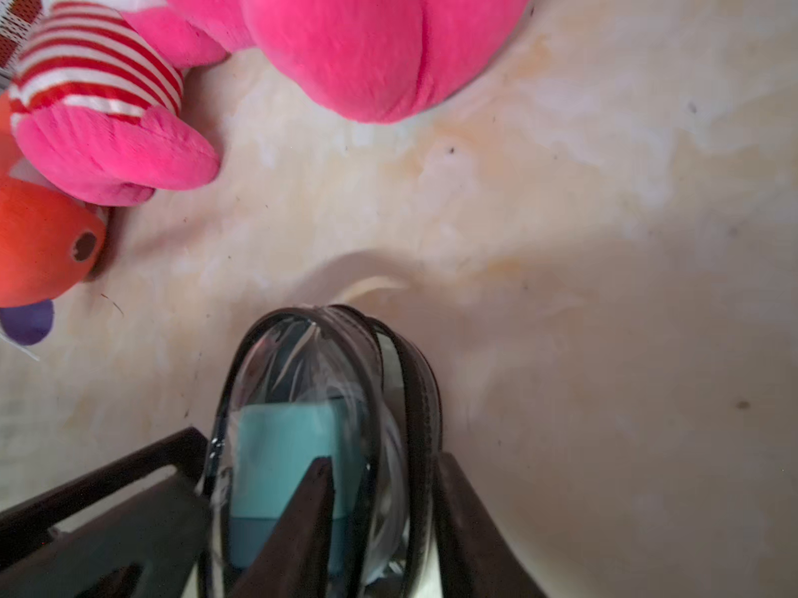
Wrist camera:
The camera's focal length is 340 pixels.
Camera view: the orange plush left or right of the gripper? left
What's the gripper-frame vertical offset between the gripper's line and the orange plush? Measure in mm. A rough figure will do. up: 24
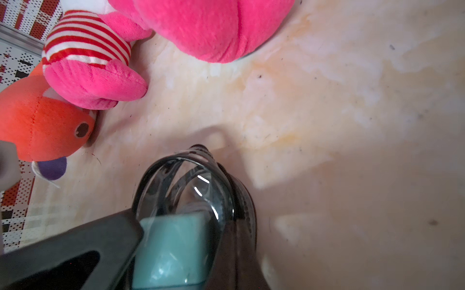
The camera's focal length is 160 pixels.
Camera view: the orange plush left or right of the gripper? left
What's the gripper-frame vertical offset between the gripper's line and the orange plush? Measure in mm. A rough figure will do. up: 14
